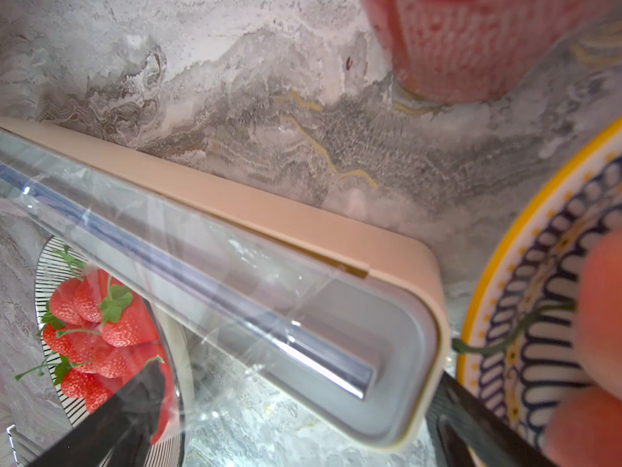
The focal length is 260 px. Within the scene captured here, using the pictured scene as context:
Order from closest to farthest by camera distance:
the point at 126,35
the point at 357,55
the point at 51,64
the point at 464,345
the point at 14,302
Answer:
the point at 464,345 < the point at 357,55 < the point at 126,35 < the point at 51,64 < the point at 14,302

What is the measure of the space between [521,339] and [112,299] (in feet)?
0.736

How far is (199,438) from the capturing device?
0.715 feet

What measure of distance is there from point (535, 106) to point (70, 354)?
13.14 inches

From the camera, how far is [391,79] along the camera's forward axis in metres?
0.117

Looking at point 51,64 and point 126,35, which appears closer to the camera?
point 126,35

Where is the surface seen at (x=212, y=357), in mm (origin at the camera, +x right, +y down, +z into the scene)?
(-76, 88, 194)

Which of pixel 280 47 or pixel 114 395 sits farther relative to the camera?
pixel 280 47

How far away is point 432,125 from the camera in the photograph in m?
0.114

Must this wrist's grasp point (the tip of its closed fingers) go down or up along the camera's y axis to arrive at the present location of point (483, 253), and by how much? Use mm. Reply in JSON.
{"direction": "up", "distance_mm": 41}

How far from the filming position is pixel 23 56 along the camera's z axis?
0.242m

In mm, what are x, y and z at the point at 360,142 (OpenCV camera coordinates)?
(23, -40, 127)

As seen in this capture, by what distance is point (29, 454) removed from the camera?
17.48 inches

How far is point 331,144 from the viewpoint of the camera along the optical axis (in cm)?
13.2

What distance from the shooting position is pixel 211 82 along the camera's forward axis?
15.5 centimetres

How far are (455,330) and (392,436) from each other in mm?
58

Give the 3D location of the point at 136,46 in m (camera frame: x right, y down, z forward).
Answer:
(-0.127, -0.125, 0.175)

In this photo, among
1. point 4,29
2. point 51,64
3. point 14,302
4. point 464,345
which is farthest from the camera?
point 14,302

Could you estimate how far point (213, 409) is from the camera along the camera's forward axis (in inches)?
8.03

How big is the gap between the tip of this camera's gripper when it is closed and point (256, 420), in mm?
121

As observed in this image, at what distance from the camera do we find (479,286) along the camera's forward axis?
0.086 metres

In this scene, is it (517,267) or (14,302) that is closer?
(517,267)

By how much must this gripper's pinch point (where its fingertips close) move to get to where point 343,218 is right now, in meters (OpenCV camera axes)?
(0.024, -0.056, 0.038)

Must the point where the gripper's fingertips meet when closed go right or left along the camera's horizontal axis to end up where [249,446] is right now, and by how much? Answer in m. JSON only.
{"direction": "left", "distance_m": 0.038}

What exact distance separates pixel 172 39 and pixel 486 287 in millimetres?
211

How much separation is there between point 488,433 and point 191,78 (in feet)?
0.674

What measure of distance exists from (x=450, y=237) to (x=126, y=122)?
23.4cm
